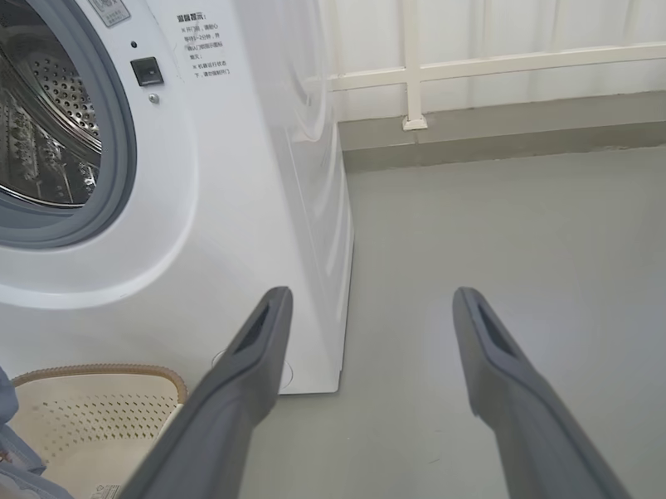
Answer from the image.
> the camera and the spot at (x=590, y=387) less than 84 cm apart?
yep
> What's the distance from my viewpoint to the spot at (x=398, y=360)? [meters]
0.590 m
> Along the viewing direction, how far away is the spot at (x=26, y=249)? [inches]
18.2 in
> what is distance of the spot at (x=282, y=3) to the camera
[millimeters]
397 mm
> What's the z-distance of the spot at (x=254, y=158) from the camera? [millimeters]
350 mm
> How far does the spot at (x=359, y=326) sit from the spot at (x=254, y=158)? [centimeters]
38.1 cm
